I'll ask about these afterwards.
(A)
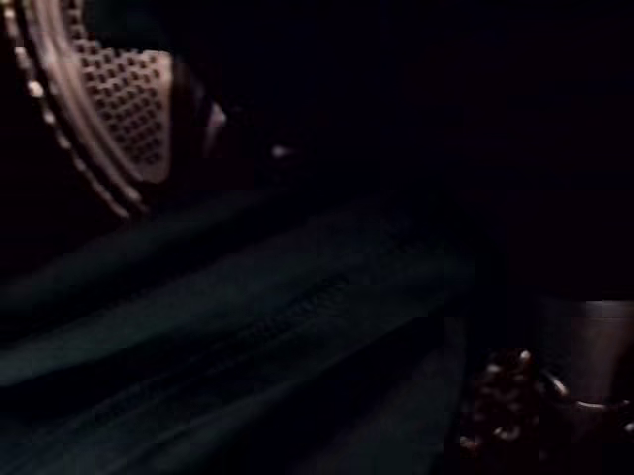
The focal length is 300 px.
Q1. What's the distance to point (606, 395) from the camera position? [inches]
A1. 3.0 inches

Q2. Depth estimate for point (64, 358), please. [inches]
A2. 3.8 inches

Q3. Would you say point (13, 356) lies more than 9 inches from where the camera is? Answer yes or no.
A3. no

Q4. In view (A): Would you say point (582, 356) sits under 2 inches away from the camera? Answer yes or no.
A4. no

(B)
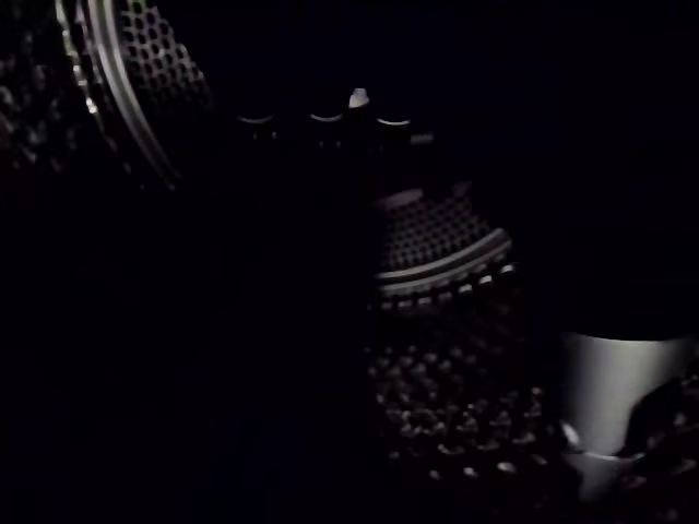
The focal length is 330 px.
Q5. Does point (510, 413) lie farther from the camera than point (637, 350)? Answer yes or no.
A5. yes

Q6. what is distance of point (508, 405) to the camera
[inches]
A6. 4.1 inches

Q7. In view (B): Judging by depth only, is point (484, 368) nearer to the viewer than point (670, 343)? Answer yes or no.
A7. no

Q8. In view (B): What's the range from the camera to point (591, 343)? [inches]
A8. 3.0 inches

